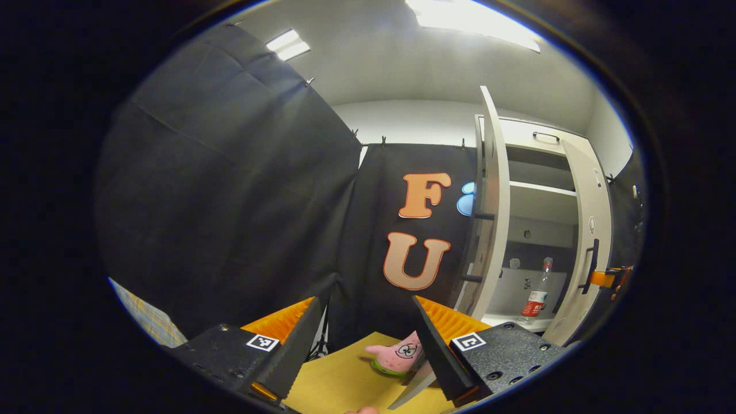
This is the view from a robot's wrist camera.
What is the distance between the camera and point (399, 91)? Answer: 1606 millimetres.
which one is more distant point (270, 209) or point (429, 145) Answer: Point (429, 145).
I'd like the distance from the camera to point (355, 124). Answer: 1672 millimetres.
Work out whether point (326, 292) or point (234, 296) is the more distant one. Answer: Point (326, 292).
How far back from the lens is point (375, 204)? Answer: 1013 millimetres.
